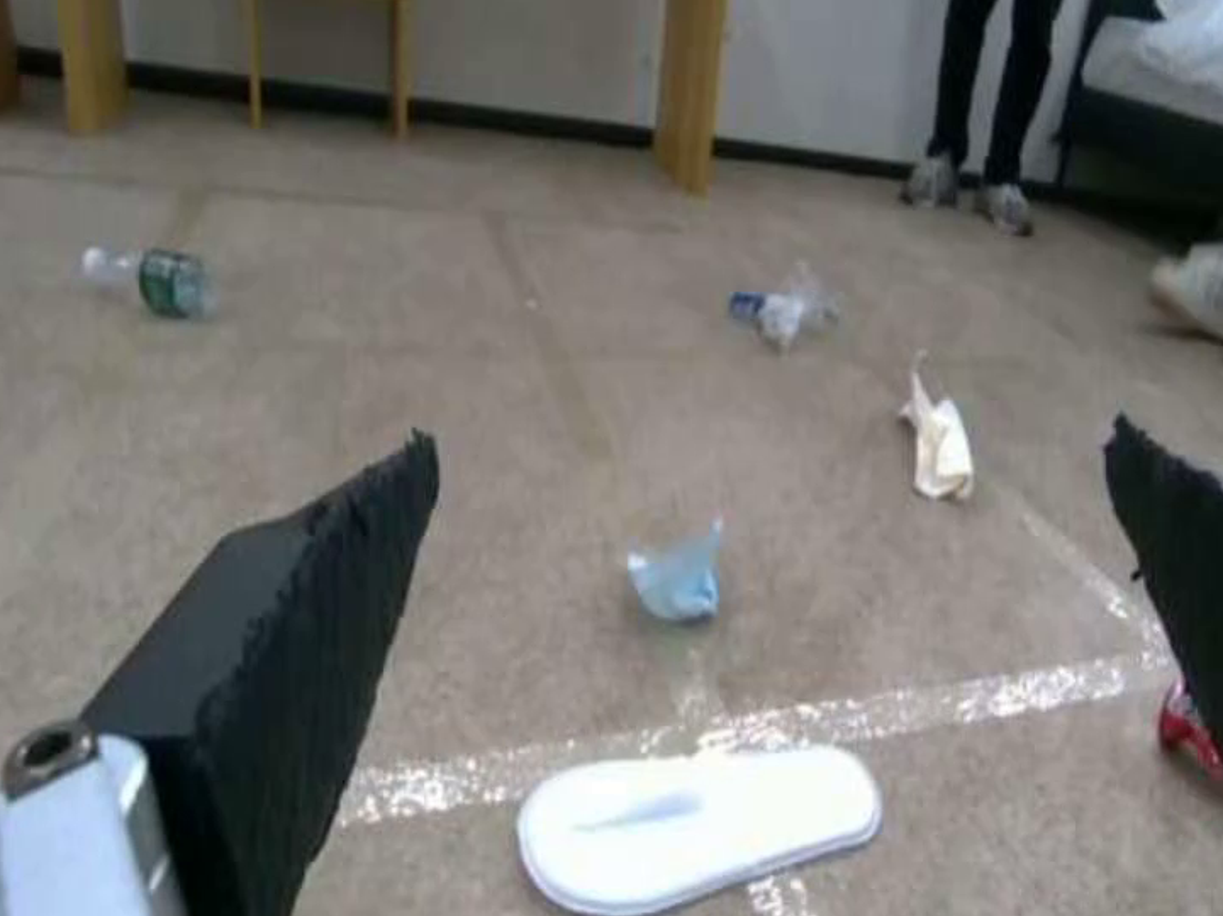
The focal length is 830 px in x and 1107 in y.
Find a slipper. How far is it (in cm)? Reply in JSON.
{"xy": [626, 838], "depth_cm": 57.1}
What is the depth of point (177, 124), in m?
1.840
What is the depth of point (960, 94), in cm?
258.2
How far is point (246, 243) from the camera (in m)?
1.356
